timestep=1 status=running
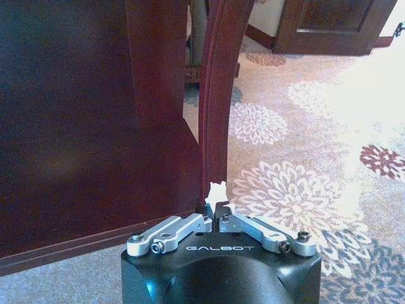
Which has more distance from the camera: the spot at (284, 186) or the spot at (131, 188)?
Given the spot at (131, 188) and the spot at (284, 186), the farther one from the lens is the spot at (284, 186).
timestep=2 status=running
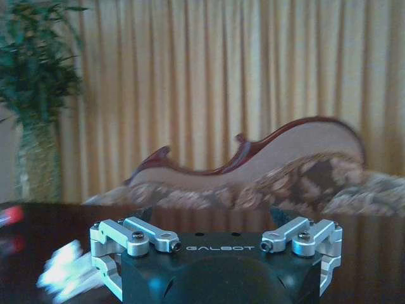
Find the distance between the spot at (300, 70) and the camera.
The spot at (300, 70) appears at a camera distance of 213.3 cm.
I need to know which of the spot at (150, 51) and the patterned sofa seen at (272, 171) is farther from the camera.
In terms of distance to the camera, between the spot at (150, 51) and the patterned sofa seen at (272, 171) the larger belongs to the spot at (150, 51).
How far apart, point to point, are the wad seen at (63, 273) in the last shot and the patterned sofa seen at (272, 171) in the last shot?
The estimated distance from the patterned sofa seen at (272, 171) in the last shot to the wad seen at (63, 273) in the last shot is 136.4 cm.
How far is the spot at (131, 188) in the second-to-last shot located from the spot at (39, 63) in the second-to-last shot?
The straight-line distance between the spot at (131, 188) in the second-to-last shot and the spot at (39, 63) in the second-to-last shot is 43.8 cm.
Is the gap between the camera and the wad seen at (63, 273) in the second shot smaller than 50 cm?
yes
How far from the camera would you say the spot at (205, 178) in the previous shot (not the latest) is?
Seen from the camera, the spot at (205, 178) in the previous shot (not the latest) lies at a depth of 64.9 cm.
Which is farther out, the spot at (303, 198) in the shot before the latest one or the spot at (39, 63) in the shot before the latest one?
When the spot at (303, 198) in the shot before the latest one and the spot at (39, 63) in the shot before the latest one are compared by camera distance, the farther is the spot at (303, 198) in the shot before the latest one.
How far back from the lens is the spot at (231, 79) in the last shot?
The range from the camera to the spot at (231, 79) in the last shot is 220.0 cm.
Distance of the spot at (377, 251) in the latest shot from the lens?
The spot at (377, 251) in the latest shot sits 39.1 cm from the camera.
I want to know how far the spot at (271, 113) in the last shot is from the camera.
In camera coordinates, the spot at (271, 113) in the last shot has a depth of 218.9 cm.
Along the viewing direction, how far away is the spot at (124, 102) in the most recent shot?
The camera's distance to the spot at (124, 102) in the most recent shot comes out to 242.9 cm.
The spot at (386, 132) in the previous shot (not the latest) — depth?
The camera sees the spot at (386, 132) in the previous shot (not the latest) at a depth of 119.0 cm.
